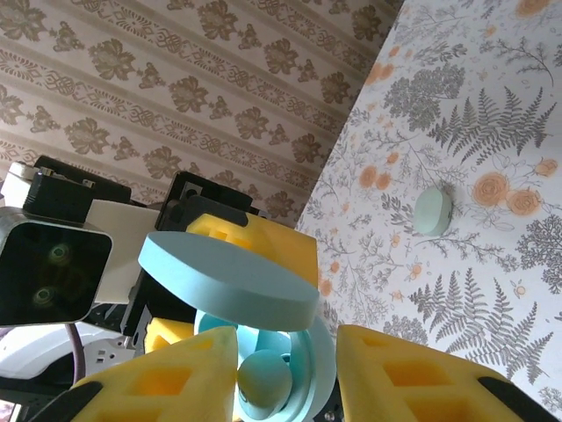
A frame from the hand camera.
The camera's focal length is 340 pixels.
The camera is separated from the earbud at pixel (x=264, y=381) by 0.090 m.
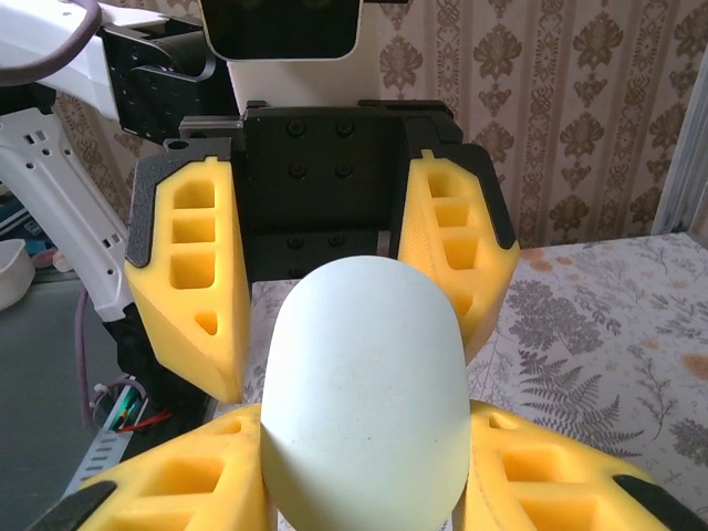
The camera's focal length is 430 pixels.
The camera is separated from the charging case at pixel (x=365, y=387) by 0.080 m.
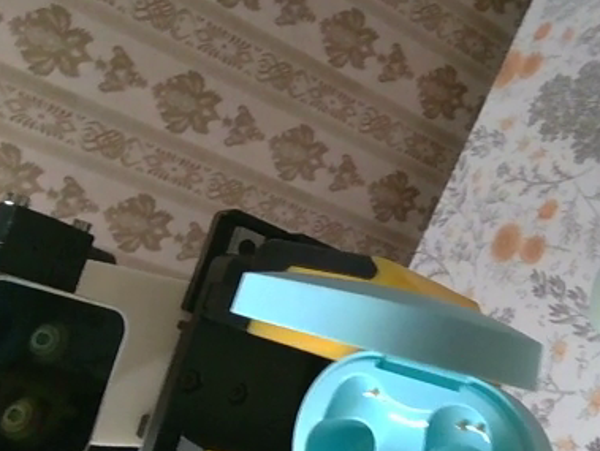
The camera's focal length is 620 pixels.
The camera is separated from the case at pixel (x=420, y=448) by 0.110 m.
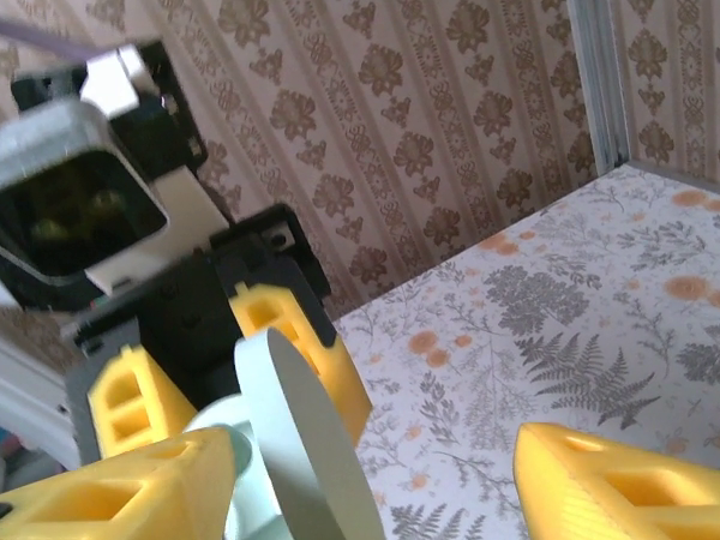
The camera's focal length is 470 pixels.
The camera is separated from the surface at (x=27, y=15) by 0.550 m.
